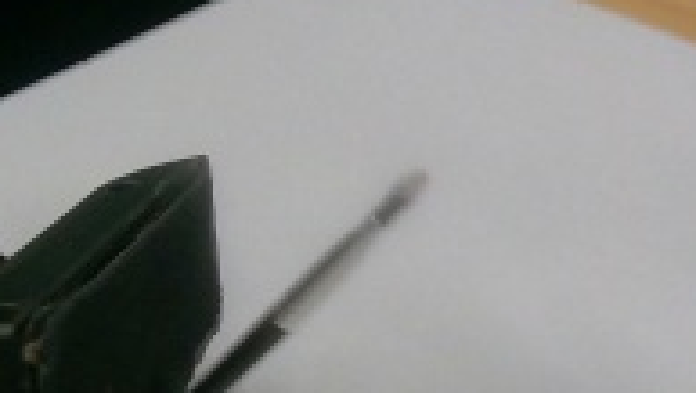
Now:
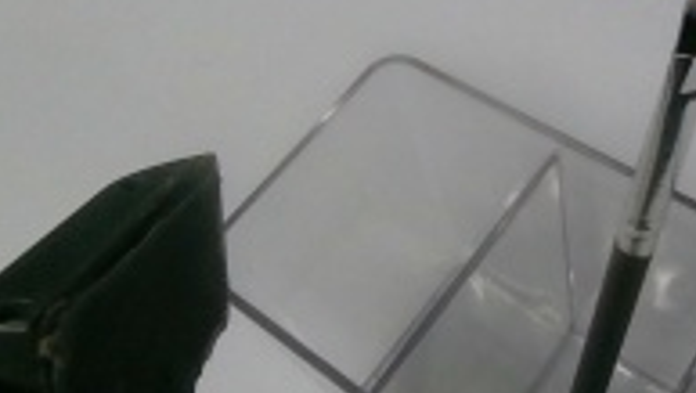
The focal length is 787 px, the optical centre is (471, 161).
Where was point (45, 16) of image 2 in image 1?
[463, 126]
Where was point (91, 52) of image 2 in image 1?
[513, 159]
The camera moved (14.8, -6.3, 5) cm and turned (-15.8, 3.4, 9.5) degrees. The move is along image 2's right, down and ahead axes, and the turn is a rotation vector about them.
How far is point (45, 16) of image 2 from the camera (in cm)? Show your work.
Same point in image 1: (463, 126)
Lens distortion: small
Without the rotation = (463, 126) rotated by (15.8, -3.4, -9.5) degrees = (390, -93)
Parallax in x = 390 - 45 = 345 px
Pixels from centre = 390 - 471 = -81 px
Depth = (focal length * move right - pixels from centre * move ahead) / parallax = (787 * 14.8 - (-81) * 5) / 345 = (11647.6 - (-405)) / 345 = 12052.6 / 345 = 34.9 cm
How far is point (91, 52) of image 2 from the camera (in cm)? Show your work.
Same point in image 1: (513, 159)
Lens distortion: small
Without the rotation = (513, 159) rotated by (15.8, -3.4, -9.5) degrees = (447, -66)
Parallax in x = 447 - 91 = 356 px
Pixels from centre = 447 - 471 = -24 px
Depth = (focal length * move right - pixels from centre * move ahead) / parallax = (787 * 14.8 - (-24) * 5) / 356 = (11647.6 - (-120)) / 356 = 11767.6 / 356 = 33.1 cm
